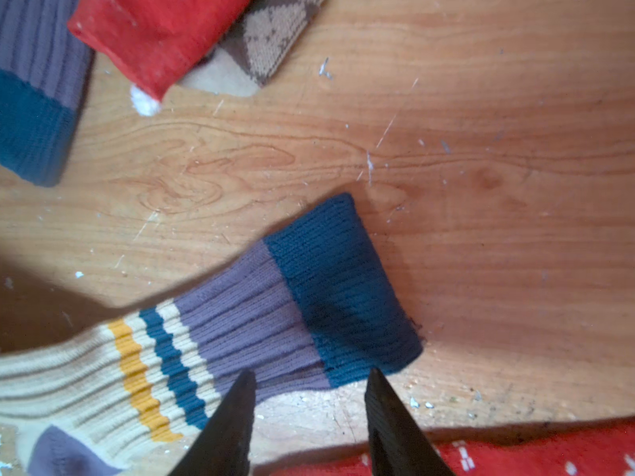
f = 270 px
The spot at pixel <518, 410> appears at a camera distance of 117 millimeters.
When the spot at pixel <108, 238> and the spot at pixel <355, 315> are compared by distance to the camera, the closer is the spot at pixel <355, 315>.
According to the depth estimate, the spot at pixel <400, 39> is 109 millimeters from the camera.
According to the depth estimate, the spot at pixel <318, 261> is 118 millimeters from the camera.
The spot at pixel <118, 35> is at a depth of 97 millimeters.
